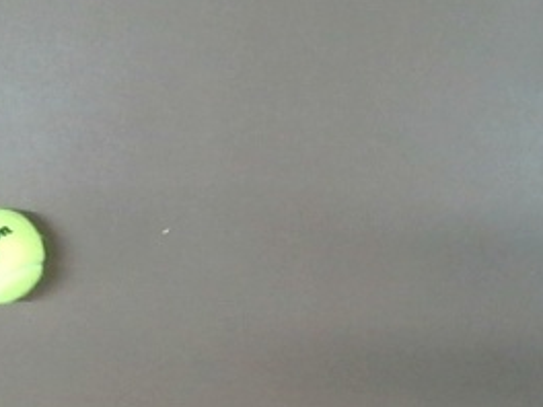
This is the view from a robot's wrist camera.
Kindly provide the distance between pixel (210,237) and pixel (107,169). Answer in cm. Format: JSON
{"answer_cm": 9.2}
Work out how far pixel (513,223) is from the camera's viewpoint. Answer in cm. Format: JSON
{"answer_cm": 61.5}
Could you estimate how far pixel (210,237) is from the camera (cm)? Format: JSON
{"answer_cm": 59.6}
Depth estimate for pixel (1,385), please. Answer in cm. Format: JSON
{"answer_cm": 58.6}
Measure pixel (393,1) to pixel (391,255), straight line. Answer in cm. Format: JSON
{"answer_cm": 18.5}
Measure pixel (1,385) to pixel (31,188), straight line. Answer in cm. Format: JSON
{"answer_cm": 15.4}
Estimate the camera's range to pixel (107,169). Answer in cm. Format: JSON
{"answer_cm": 58.8}
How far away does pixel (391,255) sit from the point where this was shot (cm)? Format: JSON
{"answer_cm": 60.8}
